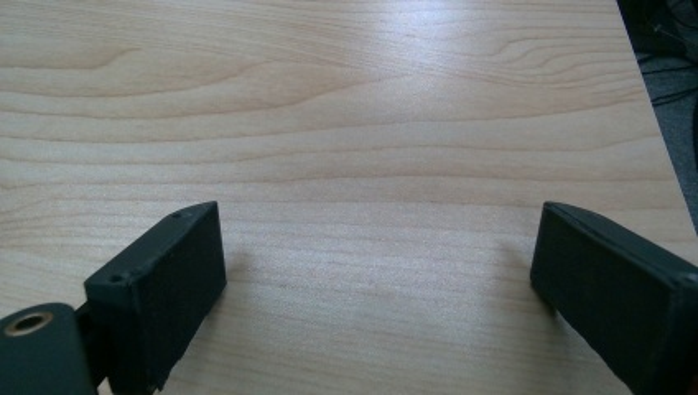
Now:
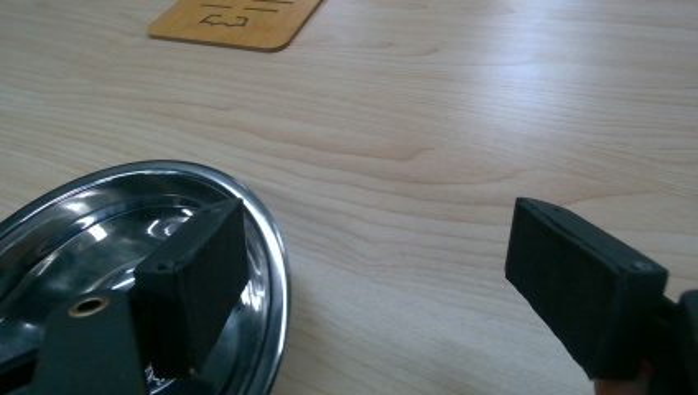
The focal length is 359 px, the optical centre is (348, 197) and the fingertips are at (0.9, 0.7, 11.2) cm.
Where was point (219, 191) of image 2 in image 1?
out of view
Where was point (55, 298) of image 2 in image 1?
out of view
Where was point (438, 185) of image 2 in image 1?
[134, 96]
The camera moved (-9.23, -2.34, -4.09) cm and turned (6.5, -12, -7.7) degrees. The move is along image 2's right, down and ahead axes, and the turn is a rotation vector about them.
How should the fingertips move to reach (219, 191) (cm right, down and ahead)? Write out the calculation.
Same point in image 1: out of view, so can't triangulate
Estimated depth ≈ 14.6 cm
Right of the camera = (x − centre x) × depth ÷ focal length = (219 − 348) × 14.6 ÷ 359 = -5.2 cm
Down from the camera = (y − centre y) × depth ÷ focal length = (191 − 197) × 14.6 ÷ 359 = -0.2 cm
Offset = (right, down, depth) − fingertips = (-5.2, -0.2, 14.6) − (0.9, 0.7, 11.2) = (-6.1, -0.9, 3.4) cm
Would the fingertips close on that exact spot? no
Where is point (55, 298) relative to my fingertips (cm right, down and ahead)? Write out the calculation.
Same point in image 1: out of view, so can't triangulate
Estimated depth ≈ 15.7 cm
Right of the camera ≈ -13.0 cm
Down from the camera ≈ 4.5 cm
Offset = (right, down, depth) − fingertips = (-13.0, 4.5, 15.7) − (0.9, 0.7, 11.2) = (-13.9, 3.8, 4.5) cm
Would the fingertips close on that exact spot? no
